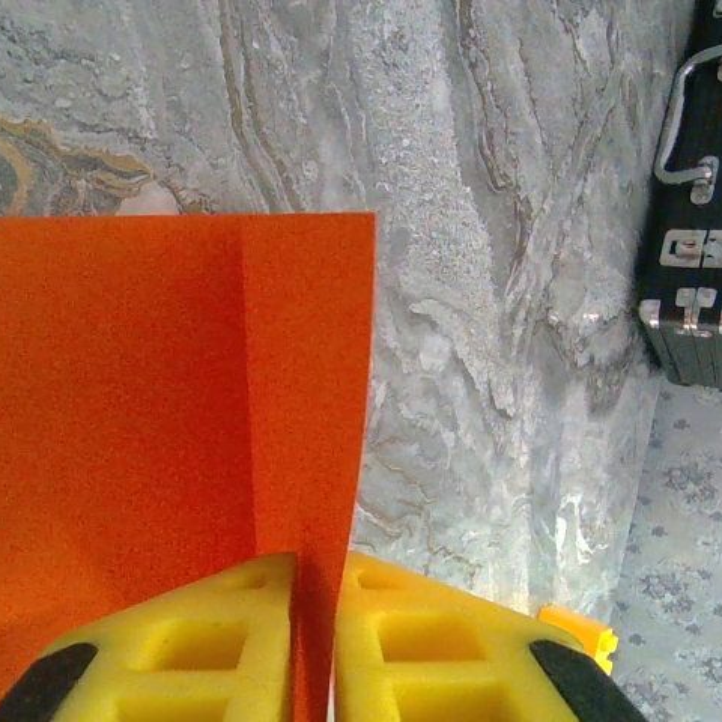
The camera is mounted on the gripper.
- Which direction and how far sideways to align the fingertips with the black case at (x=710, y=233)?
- 27.0 centimetres to the right
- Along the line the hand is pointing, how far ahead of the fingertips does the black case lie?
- 32.7 centimetres
